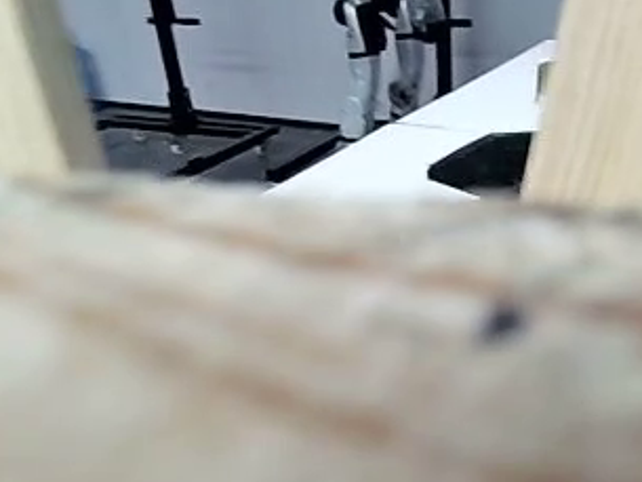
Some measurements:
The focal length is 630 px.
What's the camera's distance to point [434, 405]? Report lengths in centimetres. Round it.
9 centimetres
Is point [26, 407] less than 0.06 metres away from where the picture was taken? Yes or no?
No
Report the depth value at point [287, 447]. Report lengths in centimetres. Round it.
8 centimetres
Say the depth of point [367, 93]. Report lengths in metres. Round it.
2.16 metres
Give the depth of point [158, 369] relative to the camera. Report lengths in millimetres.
100 millimetres
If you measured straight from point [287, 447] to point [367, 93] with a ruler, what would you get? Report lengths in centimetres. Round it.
214 centimetres
